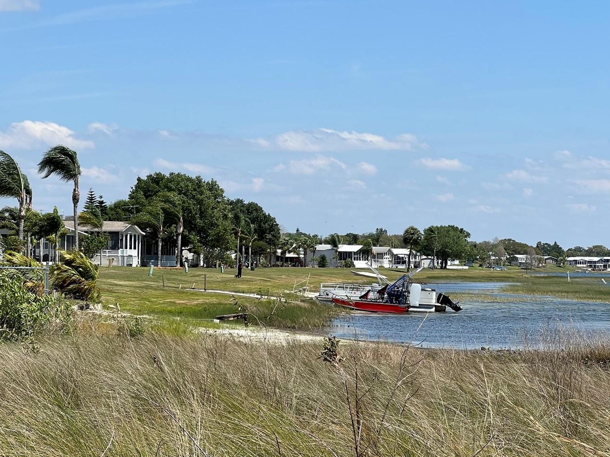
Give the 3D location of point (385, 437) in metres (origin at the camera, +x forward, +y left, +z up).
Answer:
(5.18, -0.54, -1.41)

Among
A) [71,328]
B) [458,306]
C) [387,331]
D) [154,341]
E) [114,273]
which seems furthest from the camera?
[114,273]

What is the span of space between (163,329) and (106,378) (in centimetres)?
788

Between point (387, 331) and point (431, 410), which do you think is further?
point (387, 331)

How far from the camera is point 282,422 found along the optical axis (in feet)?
19.2

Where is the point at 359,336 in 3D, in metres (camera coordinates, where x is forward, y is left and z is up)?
(25.49, -1.80, -3.61)

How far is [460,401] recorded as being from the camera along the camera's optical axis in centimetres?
732

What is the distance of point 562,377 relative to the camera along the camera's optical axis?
27.9 feet

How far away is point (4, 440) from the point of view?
589cm

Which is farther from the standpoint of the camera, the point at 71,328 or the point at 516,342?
the point at 516,342

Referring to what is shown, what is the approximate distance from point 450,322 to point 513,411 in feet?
99.7

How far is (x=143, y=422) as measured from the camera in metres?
6.20

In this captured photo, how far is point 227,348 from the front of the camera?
35.7 ft

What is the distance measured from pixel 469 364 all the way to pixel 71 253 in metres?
15.6

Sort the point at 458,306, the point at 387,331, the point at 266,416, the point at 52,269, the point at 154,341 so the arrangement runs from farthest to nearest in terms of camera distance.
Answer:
the point at 458,306 → the point at 387,331 → the point at 52,269 → the point at 154,341 → the point at 266,416

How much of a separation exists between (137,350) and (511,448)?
21.0ft

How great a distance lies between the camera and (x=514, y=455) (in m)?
5.09

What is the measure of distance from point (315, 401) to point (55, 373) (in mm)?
3064

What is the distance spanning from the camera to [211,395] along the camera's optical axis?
22.6ft

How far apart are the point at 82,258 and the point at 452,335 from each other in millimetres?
14533

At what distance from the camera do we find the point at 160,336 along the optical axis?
13.1 metres

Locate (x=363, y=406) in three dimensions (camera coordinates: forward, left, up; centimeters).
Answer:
(615, -47, -143)

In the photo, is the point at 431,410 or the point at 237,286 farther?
the point at 237,286
